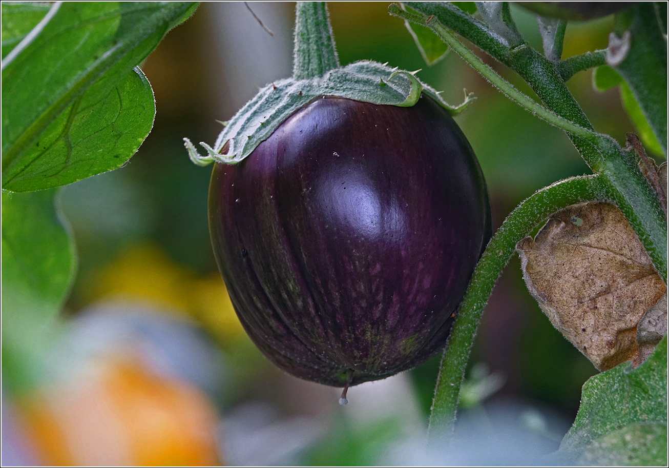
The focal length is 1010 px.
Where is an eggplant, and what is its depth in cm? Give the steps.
Position in the image: (350, 236)
Opposite edges: (278, 365), (431, 100)
Apparent span = sqrt((431 - 278)**2 + (365 - 100)**2) = 306 px
Real span ~ 10.4 cm
Distance from the camera = focal length * real span / apparent span = 1010 * 10.4 / 306 = 34.3 cm
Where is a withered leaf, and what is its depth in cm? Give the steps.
Position in the image: (595, 283)
Opposite edges: (555, 214), (641, 361)
Apparent span = sqrt((641 - 555)**2 + (361 - 214)**2) = 170 px
Real span ~ 5.7 cm
Distance from the camera = focal length * real span / apparent span = 1010 * 5.7 / 170 = 33.9 cm
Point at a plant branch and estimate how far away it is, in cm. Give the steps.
Position in the image: (581, 139)
Opposite edges: (417, 2), (666, 281)
Apparent span = sqrt((666 - 417)**2 + (281 - 2)**2) = 374 px
Real span ~ 11.7 cm
Distance from the camera = focal length * real span / apparent span = 1010 * 11.7 / 374 = 31.6 cm
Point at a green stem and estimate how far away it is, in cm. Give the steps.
Position in the image: (487, 282)
Opposite edges: (430, 432), (572, 177)
Apparent span = sqrt((572 - 430)**2 + (432 - 177)**2) = 292 px
Real span ~ 9.9 cm
Distance from the camera = focal length * real span / apparent span = 1010 * 9.9 / 292 = 34.2 cm
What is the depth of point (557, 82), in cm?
33.0
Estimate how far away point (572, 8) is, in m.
0.270
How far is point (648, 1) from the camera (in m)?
0.279
